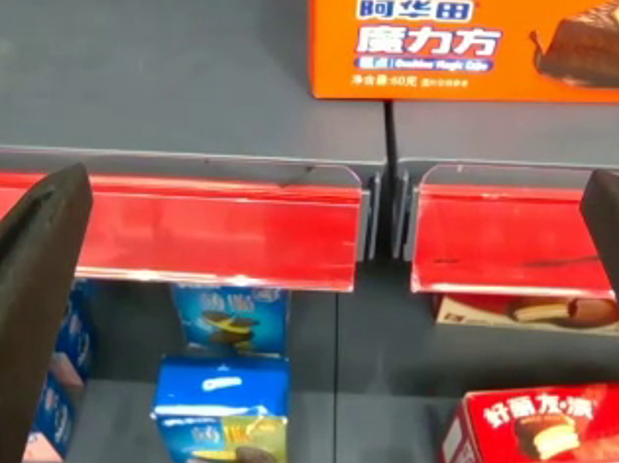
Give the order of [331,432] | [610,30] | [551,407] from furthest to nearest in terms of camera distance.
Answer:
1. [331,432]
2. [551,407]
3. [610,30]

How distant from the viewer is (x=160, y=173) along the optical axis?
0.758ft

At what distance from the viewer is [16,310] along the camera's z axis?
89 millimetres

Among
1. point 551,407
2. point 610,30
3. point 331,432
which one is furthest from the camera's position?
point 331,432

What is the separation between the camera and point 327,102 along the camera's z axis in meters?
0.247

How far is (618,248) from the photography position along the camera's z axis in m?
0.114

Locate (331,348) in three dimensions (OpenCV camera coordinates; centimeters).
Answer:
(2.0, 11.4, 63.2)

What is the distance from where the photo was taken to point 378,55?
0.758 ft

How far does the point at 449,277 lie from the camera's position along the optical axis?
0.779 ft

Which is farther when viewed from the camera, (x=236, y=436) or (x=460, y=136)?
(x=236, y=436)

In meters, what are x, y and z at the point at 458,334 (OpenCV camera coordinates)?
(0.147, 0.101, 0.641)

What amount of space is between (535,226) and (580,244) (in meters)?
0.018

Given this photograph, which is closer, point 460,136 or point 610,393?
point 460,136

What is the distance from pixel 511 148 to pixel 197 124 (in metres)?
0.116

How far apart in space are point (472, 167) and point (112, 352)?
0.488 metres

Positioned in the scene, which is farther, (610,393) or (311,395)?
(311,395)

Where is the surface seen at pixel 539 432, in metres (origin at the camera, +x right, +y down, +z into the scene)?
(0.168, 0.147, 0.478)

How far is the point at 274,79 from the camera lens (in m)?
0.255

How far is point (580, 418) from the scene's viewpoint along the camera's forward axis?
1.584 feet

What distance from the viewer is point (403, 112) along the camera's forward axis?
0.798 feet

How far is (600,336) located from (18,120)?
58.3 cm

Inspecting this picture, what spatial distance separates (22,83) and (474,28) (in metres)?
0.175

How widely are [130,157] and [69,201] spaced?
0.124 m
